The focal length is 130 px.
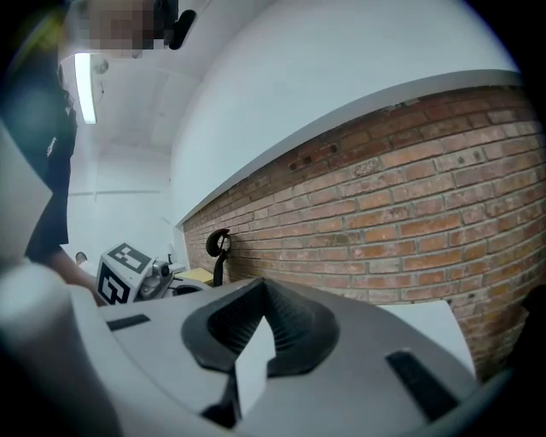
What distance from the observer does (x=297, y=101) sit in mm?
364

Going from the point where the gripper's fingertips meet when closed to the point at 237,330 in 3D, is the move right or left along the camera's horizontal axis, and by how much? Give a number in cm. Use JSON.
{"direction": "left", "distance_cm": 1.7}

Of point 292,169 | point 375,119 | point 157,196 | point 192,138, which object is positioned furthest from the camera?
point 157,196

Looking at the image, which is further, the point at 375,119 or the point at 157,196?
the point at 157,196

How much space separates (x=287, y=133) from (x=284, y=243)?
18.54 inches

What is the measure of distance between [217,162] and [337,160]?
66.3 centimetres

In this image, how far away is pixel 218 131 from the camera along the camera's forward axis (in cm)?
71.8

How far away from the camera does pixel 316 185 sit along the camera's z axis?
497 millimetres

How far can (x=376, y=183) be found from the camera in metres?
0.353

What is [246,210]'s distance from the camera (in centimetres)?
78.5

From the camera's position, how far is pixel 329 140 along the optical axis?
438 millimetres

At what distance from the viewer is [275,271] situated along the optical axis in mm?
659

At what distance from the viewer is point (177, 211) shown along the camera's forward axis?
5.207ft

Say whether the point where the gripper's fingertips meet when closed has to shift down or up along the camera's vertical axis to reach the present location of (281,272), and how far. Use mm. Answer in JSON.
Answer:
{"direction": "down", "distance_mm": 230}

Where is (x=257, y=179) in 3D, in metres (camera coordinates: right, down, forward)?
(-0.087, -0.214, 0.709)

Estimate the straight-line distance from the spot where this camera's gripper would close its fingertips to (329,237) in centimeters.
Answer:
43.3

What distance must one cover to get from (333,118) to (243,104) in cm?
49.4

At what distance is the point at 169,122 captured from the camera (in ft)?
4.726

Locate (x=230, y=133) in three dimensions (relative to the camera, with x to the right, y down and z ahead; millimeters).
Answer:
(-233, -469, 629)

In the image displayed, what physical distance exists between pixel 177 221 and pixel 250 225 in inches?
60.57

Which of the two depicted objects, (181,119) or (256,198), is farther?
(181,119)

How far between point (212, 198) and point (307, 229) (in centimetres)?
75.8

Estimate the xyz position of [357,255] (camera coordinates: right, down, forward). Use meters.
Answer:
(0.303, 0.136, 0.406)

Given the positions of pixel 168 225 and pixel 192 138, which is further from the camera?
pixel 168 225

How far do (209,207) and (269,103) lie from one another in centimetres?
99.1

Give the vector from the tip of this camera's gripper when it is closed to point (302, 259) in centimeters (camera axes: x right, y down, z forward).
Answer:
(14.0, 13.2, 44.8)

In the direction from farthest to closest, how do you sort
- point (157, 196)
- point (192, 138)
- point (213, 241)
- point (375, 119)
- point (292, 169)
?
point (157, 196) → point (192, 138) → point (213, 241) → point (292, 169) → point (375, 119)
